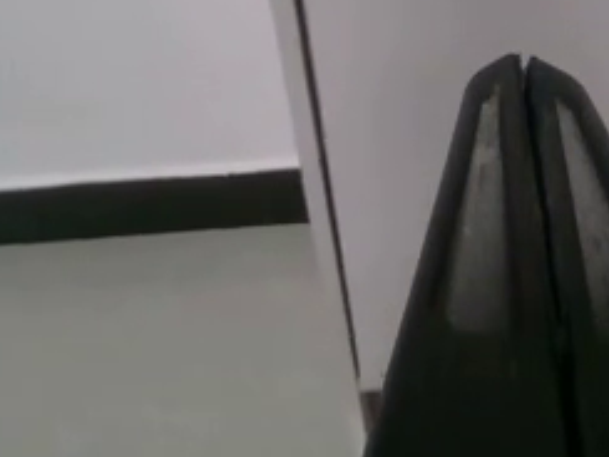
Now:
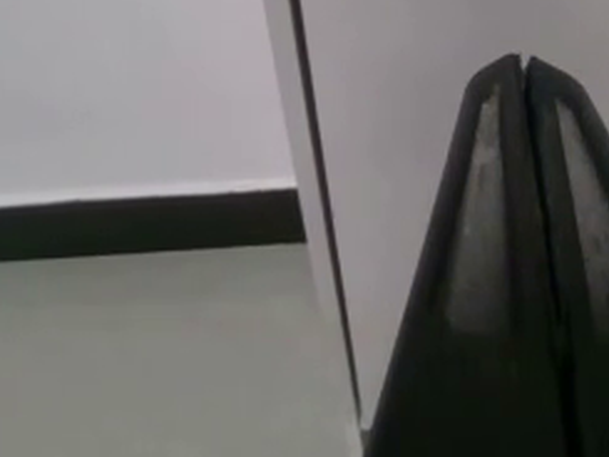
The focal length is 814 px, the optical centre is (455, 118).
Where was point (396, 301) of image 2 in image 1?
[396, 259]
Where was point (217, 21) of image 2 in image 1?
[216, 4]
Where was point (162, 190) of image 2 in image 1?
[163, 172]
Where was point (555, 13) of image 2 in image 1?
out of view
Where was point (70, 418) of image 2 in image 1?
[77, 394]
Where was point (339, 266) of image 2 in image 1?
[341, 224]
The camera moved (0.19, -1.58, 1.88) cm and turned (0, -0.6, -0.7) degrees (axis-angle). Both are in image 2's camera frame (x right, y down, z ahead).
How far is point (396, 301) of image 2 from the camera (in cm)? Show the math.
In image 1: (396, 259)
Lens distortion: small
With the camera's turn undone = (396, 259) rotated by (0, 0.6, 0.7) degrees = (403, 258)
Disparity in y = 258 - 301 = -43 px
Pixels from centre = 258 - 118 = 140 px
Depth = (focal length * move down - pixels from centre * move ahead) / disparity = (814 * (-1.58) - 140 * 1.88) / (-43) = (-1286.12 - 263.2) / (-43) = -1549.32 / (-43) = 36.0 cm
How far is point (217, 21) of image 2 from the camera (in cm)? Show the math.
In image 1: (216, 4)
Lens distortion: small
With the camera's turn undone = (216, 4) rotated by (0, 0.6, 0.7) degrees = (227, 1)
Disparity in y = 1 - 21 = -20 px
Pixels from centre = 1 - 118 = -117 px
Depth = (focal length * move down - pixels from centre * move ahead) / disparity = (814 * (-1.58) - (-117) * 1.88) / (-20) = (-1286.12 - (-219.96)) / (-20) = -1066.16 / (-20) = 53.3 cm
